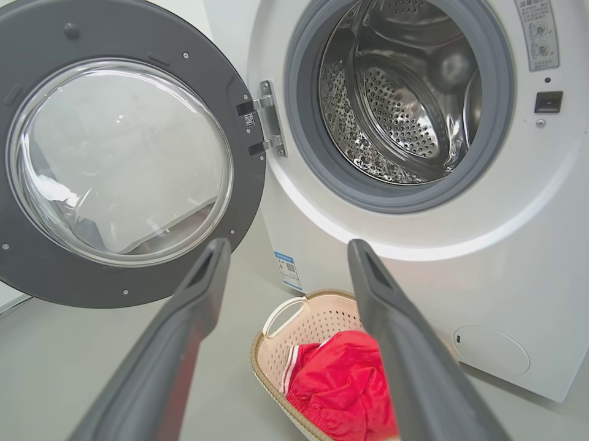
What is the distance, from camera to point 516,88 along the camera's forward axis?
350 millimetres

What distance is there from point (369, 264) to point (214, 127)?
45.3cm

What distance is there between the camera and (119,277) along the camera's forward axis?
46.2cm

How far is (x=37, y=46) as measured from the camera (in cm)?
35.2

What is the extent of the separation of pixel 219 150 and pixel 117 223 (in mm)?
199

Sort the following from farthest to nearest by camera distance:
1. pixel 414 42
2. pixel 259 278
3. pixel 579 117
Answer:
pixel 259 278 > pixel 414 42 > pixel 579 117

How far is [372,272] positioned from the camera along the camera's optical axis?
0.098 metres

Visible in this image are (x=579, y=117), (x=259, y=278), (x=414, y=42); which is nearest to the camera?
(x=579, y=117)

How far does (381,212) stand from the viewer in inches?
21.41

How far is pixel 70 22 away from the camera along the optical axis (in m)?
0.368

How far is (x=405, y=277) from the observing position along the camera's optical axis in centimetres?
54.6

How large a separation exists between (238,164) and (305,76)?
18.6 cm

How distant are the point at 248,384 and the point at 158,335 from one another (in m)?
0.645

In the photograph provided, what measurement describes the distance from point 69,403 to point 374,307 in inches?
35.21

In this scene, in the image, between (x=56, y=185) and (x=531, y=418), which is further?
(x=531, y=418)

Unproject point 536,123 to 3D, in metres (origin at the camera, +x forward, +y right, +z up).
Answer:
(0.349, 0.267, 0.107)

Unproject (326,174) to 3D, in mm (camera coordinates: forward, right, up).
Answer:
(582, 60, 86)

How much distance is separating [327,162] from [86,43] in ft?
1.319

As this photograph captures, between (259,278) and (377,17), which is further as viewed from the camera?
(259,278)

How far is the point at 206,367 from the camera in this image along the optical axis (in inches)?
26.61

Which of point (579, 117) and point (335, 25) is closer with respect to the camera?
point (579, 117)

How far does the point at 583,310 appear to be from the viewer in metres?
0.390

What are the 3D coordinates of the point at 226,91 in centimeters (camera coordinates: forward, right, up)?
(51.7, -11.5, 21.6)
